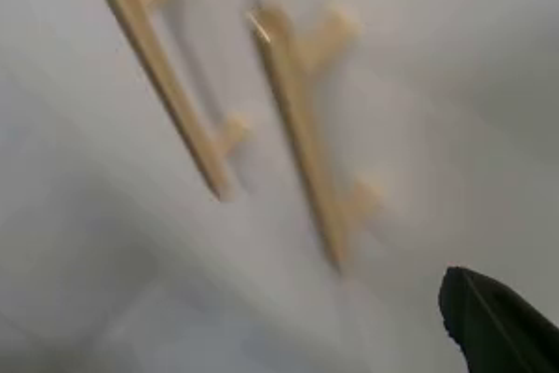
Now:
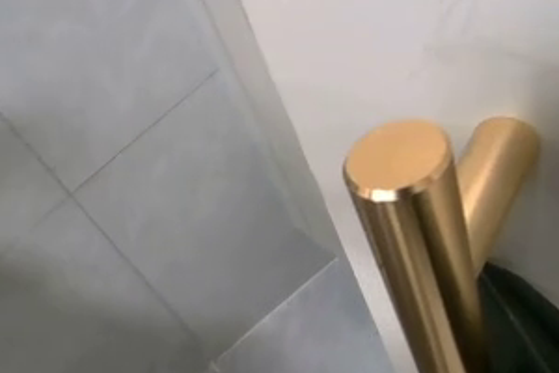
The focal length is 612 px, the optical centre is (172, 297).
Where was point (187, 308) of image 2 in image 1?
[41, 332]
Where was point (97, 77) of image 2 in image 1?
out of view
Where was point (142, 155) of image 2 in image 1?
out of view
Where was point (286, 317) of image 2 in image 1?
[132, 324]
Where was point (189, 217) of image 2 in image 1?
[29, 255]
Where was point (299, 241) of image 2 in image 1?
[131, 258]
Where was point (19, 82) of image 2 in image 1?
out of view
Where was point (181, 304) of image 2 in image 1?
[36, 329]
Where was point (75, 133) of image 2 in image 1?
out of view
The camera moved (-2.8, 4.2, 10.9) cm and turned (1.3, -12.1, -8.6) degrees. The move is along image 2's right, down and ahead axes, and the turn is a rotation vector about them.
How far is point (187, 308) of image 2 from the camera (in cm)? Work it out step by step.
Match in image 1: (41, 332)
Lens distortion: small
Without the rotation = (41, 332) rotated by (-1.3, 12.1, 8.6) degrees = (167, 335)
Shift in y = 335 - 308 = 27 px
Pixels from centre = 335 - 297 = 38 px
Depth = (focal length · move down - pixels from centre · move ahead) / shift = (612 · 4.2 - 38 · 10.9) / 27 = (2570.4 - 414.2) / 27 = 2156.2 / 27 = 79.9 cm
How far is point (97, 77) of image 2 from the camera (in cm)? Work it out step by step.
Match in image 1: out of view, so can't triangulate
Depth ≈ 56.4 cm
